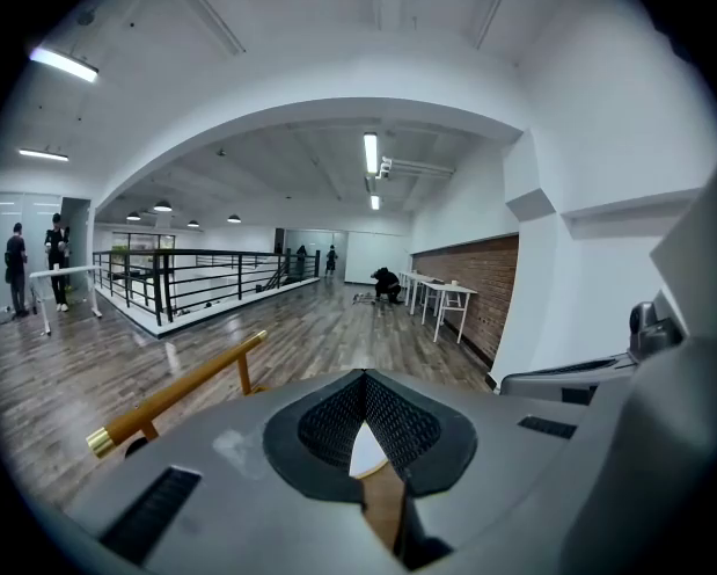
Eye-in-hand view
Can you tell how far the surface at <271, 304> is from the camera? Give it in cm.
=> 323.7 cm
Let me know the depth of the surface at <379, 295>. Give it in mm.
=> 4536 mm
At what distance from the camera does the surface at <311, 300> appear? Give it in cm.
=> 381.7 cm
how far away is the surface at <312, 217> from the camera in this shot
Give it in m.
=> 5.222 m
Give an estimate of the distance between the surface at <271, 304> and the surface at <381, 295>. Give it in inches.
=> 117.5 in
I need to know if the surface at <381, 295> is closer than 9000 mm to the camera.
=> yes
